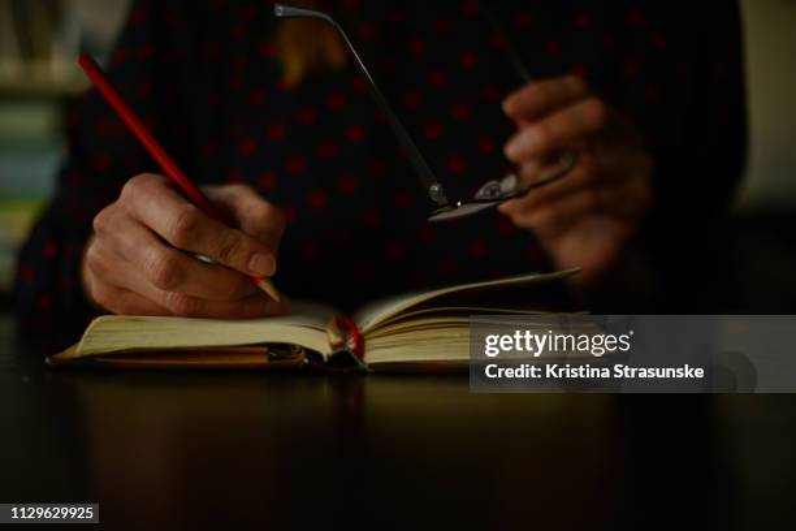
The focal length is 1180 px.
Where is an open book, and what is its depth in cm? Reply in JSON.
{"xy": [318, 332], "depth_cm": 55.6}
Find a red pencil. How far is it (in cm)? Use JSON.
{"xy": [156, 147], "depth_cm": 57.0}
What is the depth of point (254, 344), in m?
0.560
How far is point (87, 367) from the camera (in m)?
0.578
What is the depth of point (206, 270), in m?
0.567
